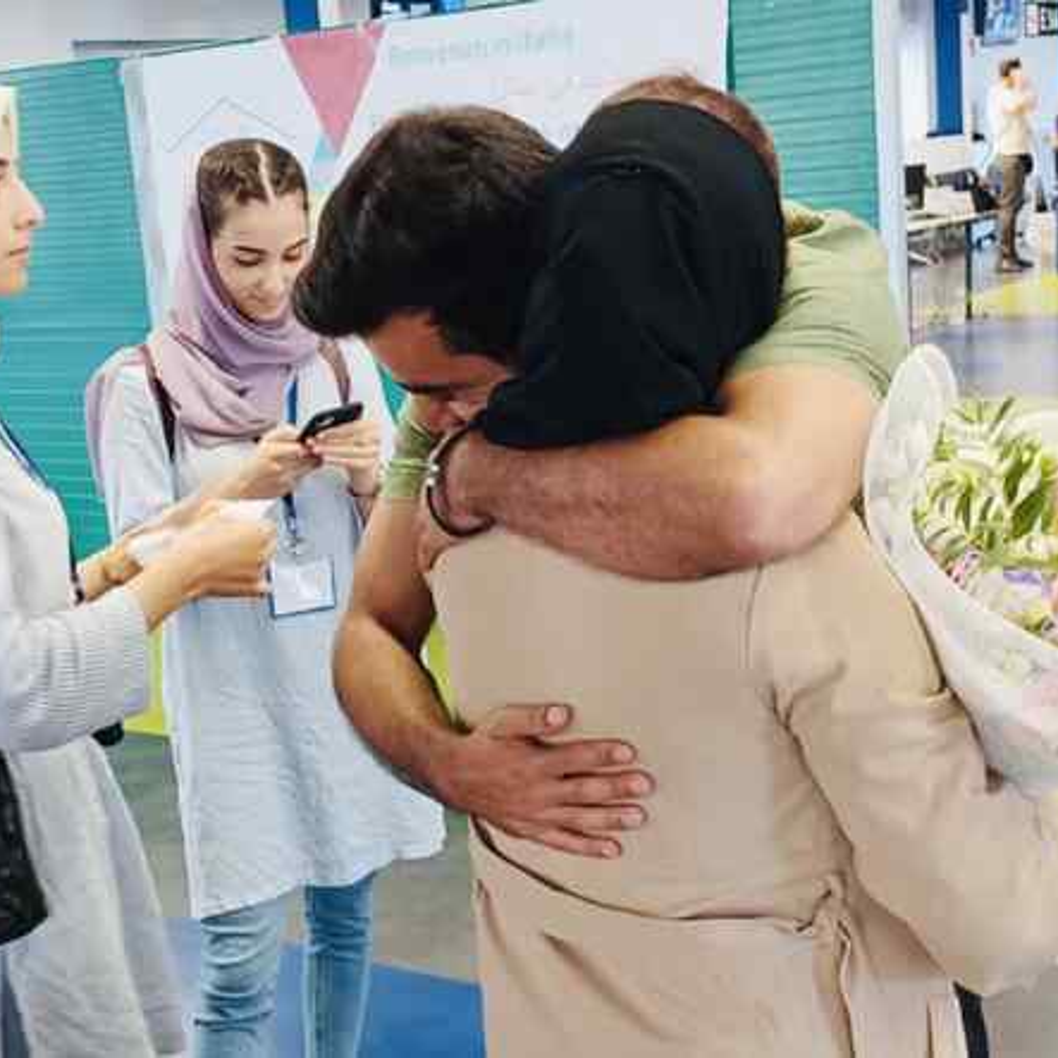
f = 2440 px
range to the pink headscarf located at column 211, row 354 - 3.93 m
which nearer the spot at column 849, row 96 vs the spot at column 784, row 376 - the spot at column 784, row 376
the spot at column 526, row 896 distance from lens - 2.72 m
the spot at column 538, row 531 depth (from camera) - 2.56 m
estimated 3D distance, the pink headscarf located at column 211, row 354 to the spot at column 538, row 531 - 1.50 m
